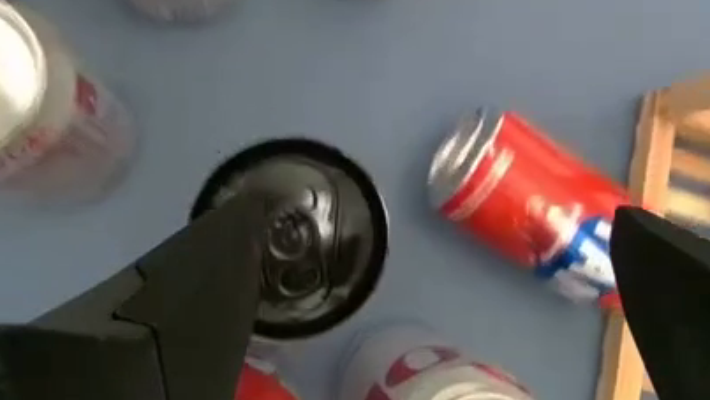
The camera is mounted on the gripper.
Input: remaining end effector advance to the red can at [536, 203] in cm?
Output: 16.2
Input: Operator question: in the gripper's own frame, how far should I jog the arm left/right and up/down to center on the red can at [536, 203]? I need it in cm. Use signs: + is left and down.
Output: -6.1, 7.8
